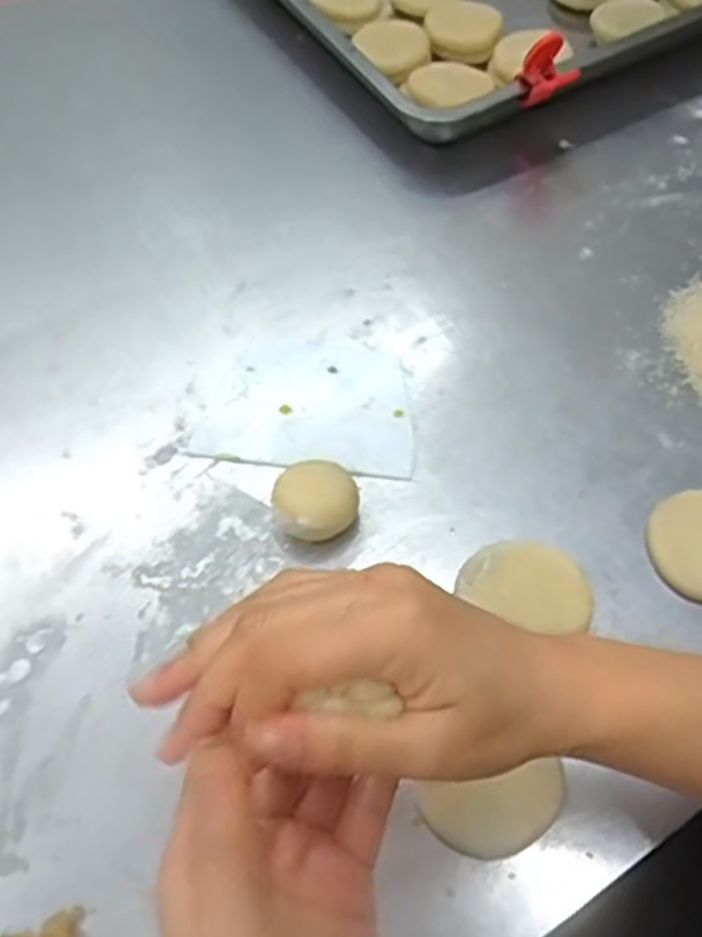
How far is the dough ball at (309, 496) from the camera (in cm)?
45.9
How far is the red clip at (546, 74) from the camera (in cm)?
59.7
